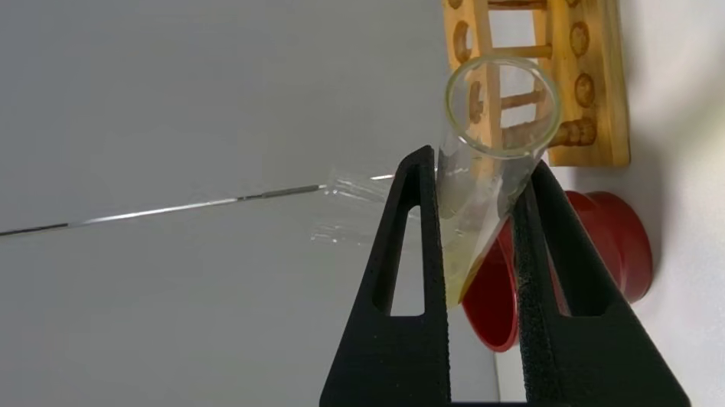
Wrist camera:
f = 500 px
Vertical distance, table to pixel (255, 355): 8.8 inches
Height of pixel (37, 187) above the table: 14.1 inches
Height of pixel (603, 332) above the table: 6.0 inches
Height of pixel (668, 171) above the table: 0.0 inches
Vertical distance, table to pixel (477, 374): 0.8 inches
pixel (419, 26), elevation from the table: 1.4 inches
